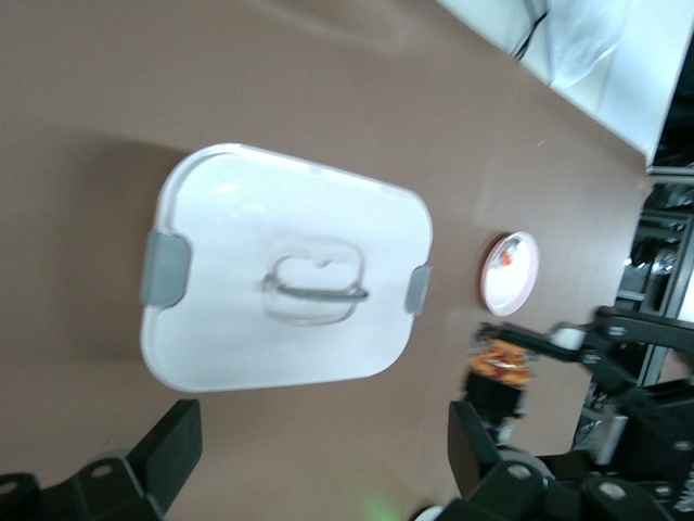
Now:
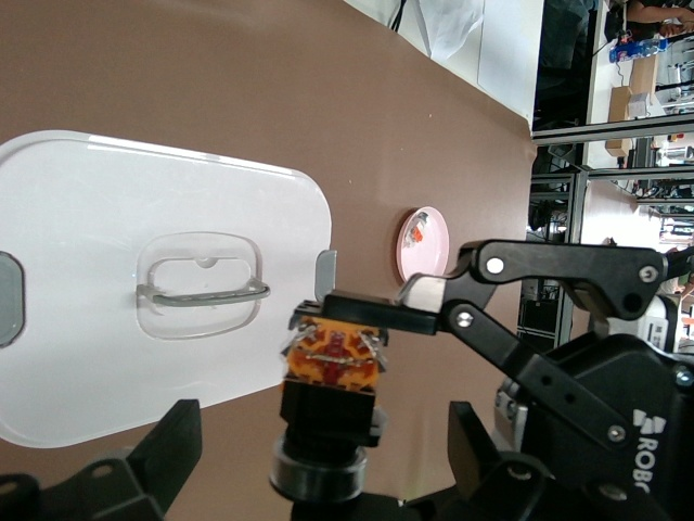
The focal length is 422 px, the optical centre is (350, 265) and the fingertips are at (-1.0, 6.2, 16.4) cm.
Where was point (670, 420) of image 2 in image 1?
out of view
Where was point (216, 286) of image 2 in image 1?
[324, 284]
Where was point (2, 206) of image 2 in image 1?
[187, 201]
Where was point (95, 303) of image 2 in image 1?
[234, 284]
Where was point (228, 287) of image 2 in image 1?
[334, 286]
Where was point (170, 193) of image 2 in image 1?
[303, 202]
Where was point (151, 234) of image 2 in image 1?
[282, 234]
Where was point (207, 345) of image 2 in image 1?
[308, 333]
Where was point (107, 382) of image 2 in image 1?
[231, 349]
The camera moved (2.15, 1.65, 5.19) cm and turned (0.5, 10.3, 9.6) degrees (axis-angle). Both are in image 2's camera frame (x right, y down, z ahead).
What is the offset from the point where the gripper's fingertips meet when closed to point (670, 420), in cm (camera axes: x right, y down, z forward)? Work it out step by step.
Same point in image 1: out of view, so can't triangulate
Depth ≈ 15.4 cm
Right of the camera = (x - centre x) × depth / focal length = (670 - 350) × 15.4 / 422 = 11.7 cm
Down from the camera = (y - centre y) × depth / focal length = (420 - 265) × 15.4 / 422 = 5.7 cm
Offset = (right, down, depth) - fingertips = (11.7, 5.7, 15.4) - (-1.0, 6.2, 16.4) = (12.7, -0.5, -1.0) cm
Would closing now pinch that exact spot? no
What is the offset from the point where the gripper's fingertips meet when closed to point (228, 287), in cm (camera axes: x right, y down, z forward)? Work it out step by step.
Same point in image 1: (334, 286)
Lens distortion: small
With the camera's turn undone = (334, 286) rotated by (-0.5, -10.3, -9.6) degrees = (261, 299)
Parallax in x = 261 - 228 = 33 px
Pixels from centre = 261 - 350 = -89 px
Depth = (focal length × move right - pixels from centre × move ahead) / parallax = (422 × 2.15 - (-89) × 5.19) / 33 = (907.3 - (-461.91)) / 33 = 1369.21 / 33 = 41.5 cm
Right of the camera = (x - centre x) × depth / focal length = (228 - 350) × 41.5 / 422 = -12.0 cm
Down from the camera = (y - centre y) × depth / focal length = (287 - 265) × 41.5 / 422 = 2.2 cm
Offset = (right, down, depth) - fingertips = (-12.0, 2.2, 41.5) - (-1.0, 6.2, 16.4) = (-11.0, -4.0, 25.1) cm
Would closing now pinch that exact spot? no
